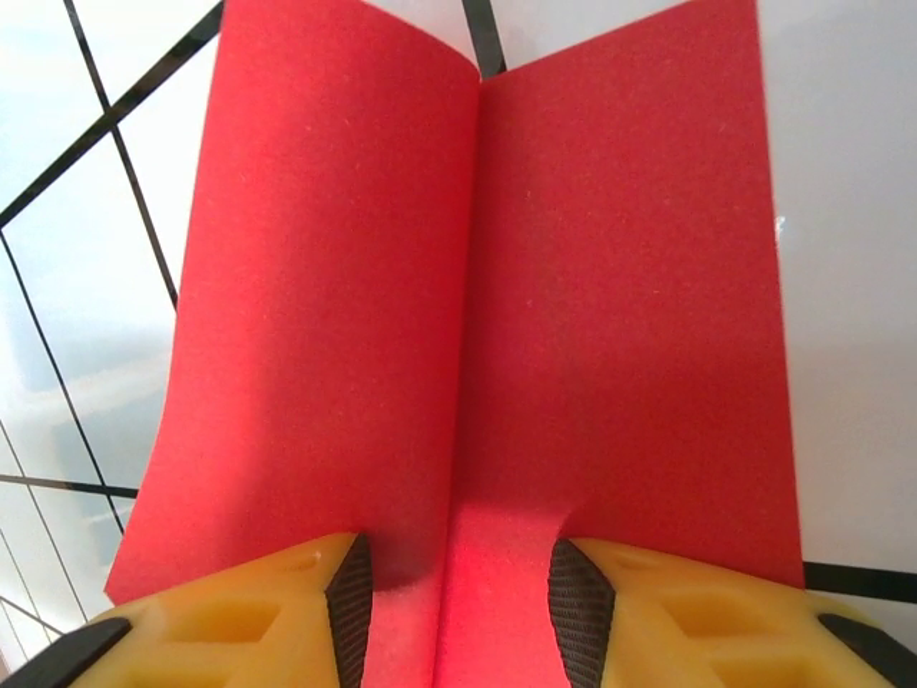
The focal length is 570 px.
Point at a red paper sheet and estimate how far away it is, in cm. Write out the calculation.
Position in the image: (625, 412)
Endpoints: (464, 344), (783, 344)
Span in pixels = 783 - 464 = 319 px
Real span ≈ 4.2 cm
Distance from the camera = focal length × real span / span in pixels = 570 × 4.2 / 319 = 7.5 cm
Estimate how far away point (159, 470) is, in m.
0.092
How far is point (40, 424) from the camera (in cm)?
23.0
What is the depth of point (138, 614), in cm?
6.5
